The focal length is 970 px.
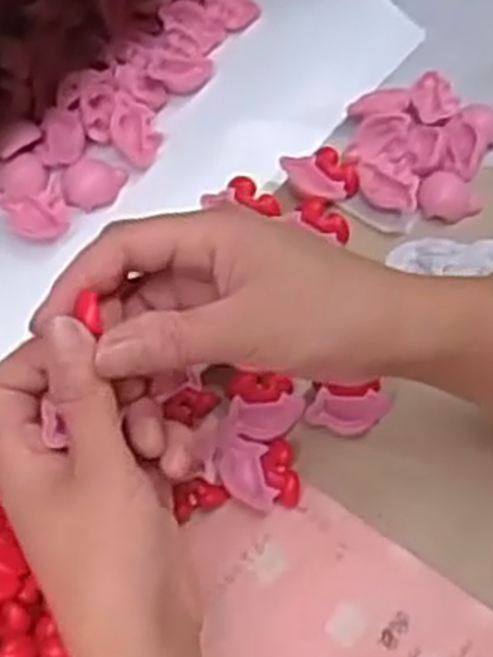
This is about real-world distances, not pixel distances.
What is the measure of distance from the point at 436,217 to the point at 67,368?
248 mm

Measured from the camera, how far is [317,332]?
13.89 inches

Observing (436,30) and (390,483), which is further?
(436,30)

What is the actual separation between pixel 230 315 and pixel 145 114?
19.8 centimetres

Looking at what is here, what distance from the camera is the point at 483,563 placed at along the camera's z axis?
42.2 cm

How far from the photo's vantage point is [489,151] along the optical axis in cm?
53.6

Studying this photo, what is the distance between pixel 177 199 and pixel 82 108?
65mm

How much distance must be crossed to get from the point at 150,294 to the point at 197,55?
0.655 feet

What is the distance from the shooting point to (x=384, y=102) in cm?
53.3

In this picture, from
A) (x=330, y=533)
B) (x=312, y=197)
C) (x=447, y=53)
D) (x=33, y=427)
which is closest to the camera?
(x=33, y=427)

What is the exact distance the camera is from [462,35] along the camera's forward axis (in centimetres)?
57.7

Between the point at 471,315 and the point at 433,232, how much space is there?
141 millimetres

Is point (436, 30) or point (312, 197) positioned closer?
point (312, 197)

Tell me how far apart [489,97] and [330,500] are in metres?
0.255

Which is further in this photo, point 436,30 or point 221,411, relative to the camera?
point 436,30

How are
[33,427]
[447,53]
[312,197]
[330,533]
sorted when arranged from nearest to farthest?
1. [33,427]
2. [330,533]
3. [312,197]
4. [447,53]

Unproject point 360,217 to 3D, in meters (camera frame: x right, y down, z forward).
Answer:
(0.060, -0.057, 0.513)

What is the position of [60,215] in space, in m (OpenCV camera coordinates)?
(-0.091, -0.055, 0.485)

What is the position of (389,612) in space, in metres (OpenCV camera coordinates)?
(0.062, 0.123, 0.408)

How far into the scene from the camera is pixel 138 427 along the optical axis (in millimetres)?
362

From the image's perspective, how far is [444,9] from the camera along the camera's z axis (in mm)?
591

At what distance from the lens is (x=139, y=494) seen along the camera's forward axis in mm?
329

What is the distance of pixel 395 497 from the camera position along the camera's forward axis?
1.426 feet
